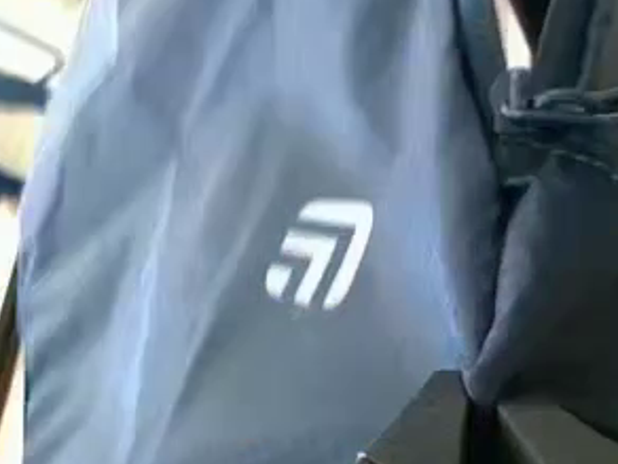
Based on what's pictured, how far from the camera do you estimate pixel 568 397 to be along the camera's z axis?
0.10 metres

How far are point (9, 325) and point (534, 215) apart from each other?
1.725 feet

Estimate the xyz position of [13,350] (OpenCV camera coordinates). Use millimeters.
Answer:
(-222, 91, 552)

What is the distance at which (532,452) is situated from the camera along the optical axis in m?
0.07

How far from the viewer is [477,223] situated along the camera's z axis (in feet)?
0.38

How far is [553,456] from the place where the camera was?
0.07 meters

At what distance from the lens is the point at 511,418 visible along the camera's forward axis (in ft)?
0.27

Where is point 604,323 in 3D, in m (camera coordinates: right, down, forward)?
(0.050, 0.015, 0.109)

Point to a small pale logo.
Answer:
(318, 255)

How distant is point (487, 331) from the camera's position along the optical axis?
10.3 cm

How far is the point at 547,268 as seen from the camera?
104 millimetres

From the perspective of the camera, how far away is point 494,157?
122 mm
